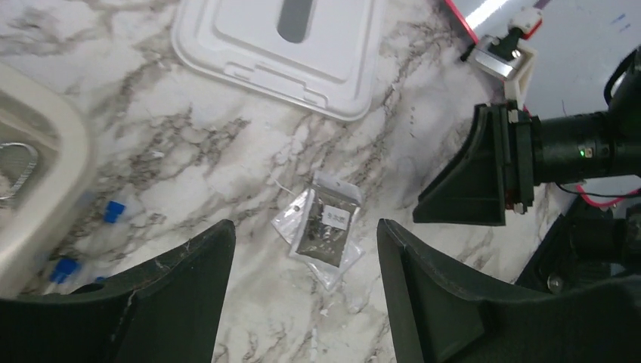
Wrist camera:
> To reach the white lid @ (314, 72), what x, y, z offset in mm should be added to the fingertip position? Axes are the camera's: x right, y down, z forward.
-2, -141, 203
